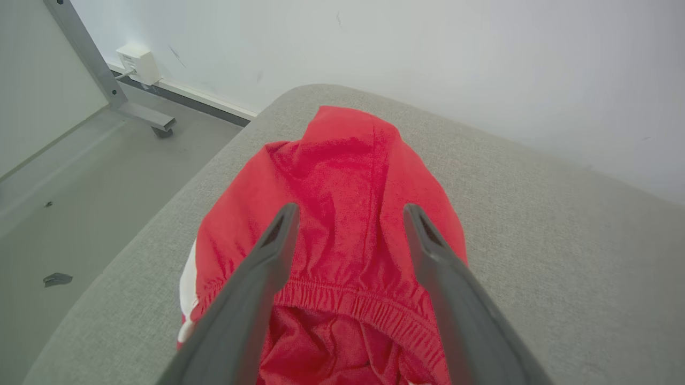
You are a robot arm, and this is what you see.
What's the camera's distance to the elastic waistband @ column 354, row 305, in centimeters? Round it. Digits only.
16
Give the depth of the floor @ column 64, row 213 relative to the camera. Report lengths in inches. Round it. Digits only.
23
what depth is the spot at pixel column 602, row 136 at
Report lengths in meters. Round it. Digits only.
0.44
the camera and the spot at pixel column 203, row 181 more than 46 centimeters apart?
no
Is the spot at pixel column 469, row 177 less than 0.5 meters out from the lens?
yes
